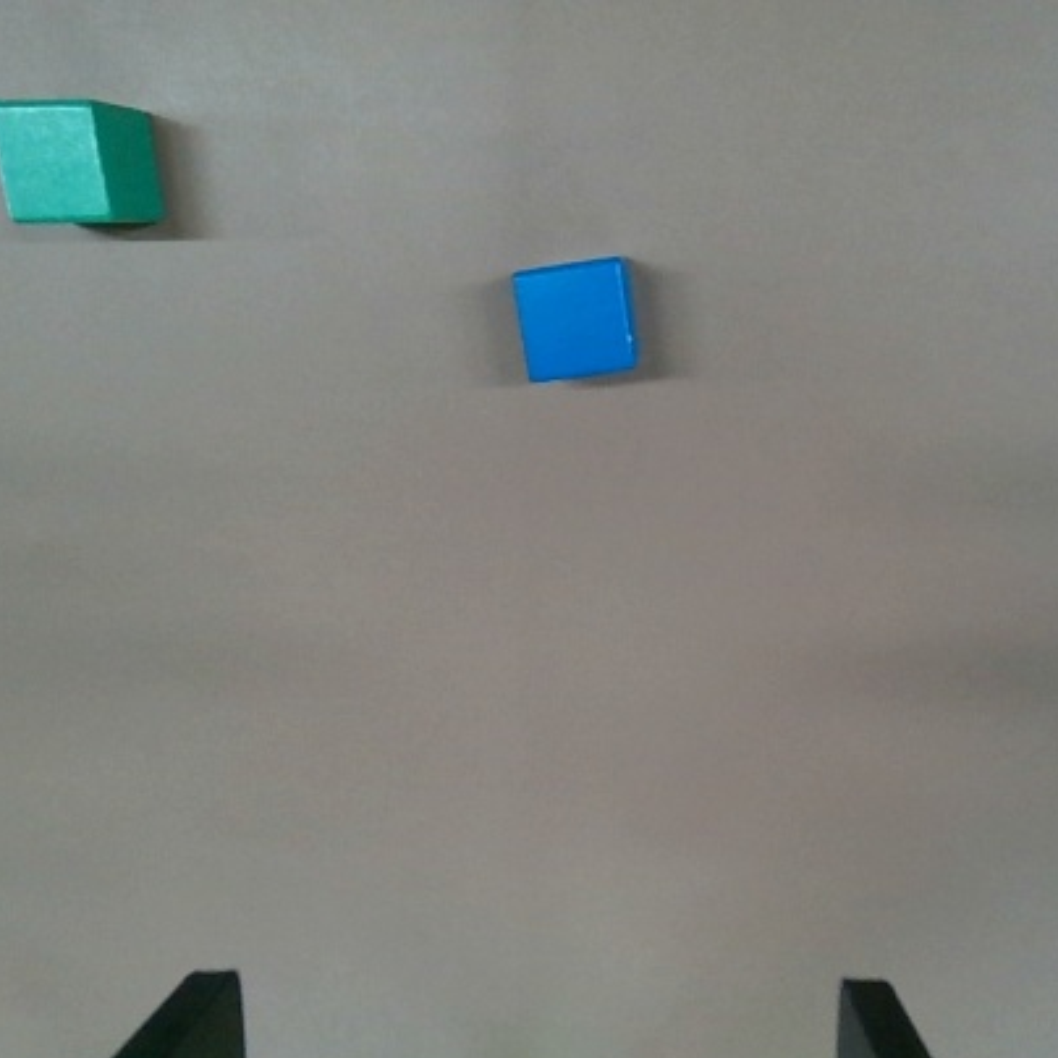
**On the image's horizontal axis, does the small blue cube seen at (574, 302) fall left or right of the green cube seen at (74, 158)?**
Right

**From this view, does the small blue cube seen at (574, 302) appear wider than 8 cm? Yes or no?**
No

